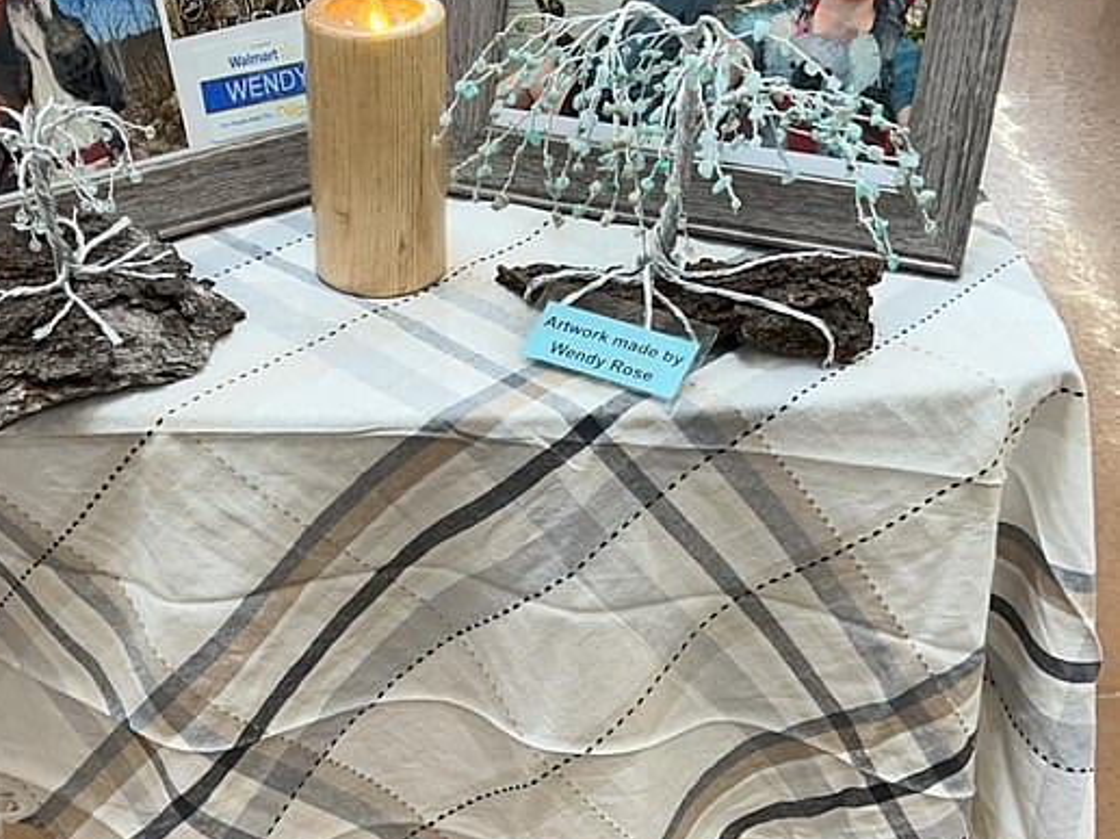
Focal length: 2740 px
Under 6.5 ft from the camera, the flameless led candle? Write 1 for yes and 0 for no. 1
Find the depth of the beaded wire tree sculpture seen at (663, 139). around 4.8 ft
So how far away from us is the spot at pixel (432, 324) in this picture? around 4.9 ft
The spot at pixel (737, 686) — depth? around 4.9 ft
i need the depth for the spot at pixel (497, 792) around 5.0 ft
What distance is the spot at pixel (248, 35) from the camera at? around 5.2 ft
